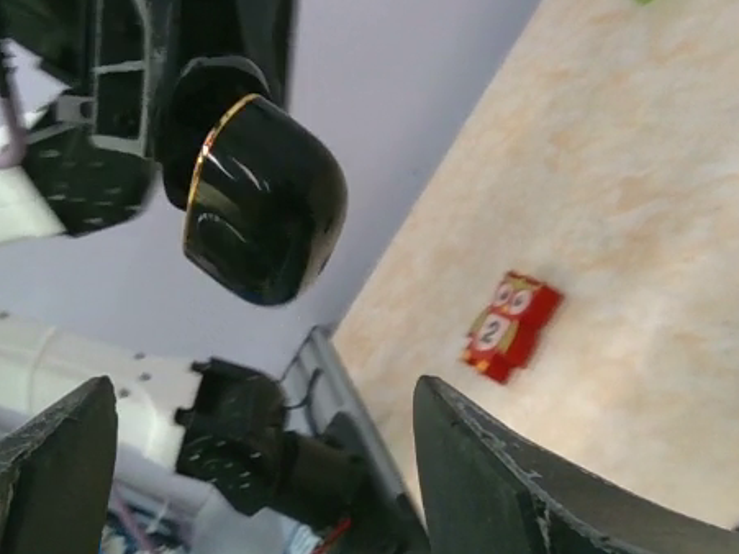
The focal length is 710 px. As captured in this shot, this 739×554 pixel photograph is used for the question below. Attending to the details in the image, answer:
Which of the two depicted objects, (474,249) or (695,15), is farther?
(474,249)

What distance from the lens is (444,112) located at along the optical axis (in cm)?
79.1

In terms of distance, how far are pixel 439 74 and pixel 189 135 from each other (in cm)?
65.9

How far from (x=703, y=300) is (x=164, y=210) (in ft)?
1.813

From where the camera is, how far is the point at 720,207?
37.9cm

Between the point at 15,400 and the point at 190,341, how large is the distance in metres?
0.356

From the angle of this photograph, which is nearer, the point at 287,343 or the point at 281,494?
the point at 281,494

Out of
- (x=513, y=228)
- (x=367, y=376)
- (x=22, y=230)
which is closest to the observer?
(x=22, y=230)

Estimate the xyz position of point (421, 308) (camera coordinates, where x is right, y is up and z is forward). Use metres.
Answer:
(0.043, -0.028, 0.615)

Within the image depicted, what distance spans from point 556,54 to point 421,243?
20.0 cm

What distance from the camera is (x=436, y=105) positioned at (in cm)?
78.7

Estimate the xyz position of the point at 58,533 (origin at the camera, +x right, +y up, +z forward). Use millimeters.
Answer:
(-47, -39, 101)

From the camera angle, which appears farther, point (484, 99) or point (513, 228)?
point (484, 99)

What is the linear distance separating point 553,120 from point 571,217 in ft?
0.408

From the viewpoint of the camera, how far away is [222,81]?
5.95 inches

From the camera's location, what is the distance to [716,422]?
0.317 m

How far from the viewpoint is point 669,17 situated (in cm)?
51.1

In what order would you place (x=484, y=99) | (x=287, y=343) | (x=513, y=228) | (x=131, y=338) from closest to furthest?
(x=513, y=228)
(x=484, y=99)
(x=131, y=338)
(x=287, y=343)

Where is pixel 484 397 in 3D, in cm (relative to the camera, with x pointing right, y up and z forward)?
(7.3, -7.9, 47.2)

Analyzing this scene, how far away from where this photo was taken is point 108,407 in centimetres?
13.1

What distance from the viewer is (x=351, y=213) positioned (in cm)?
80.1

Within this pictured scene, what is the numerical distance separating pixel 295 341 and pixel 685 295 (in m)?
0.534

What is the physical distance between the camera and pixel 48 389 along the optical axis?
17.64 inches
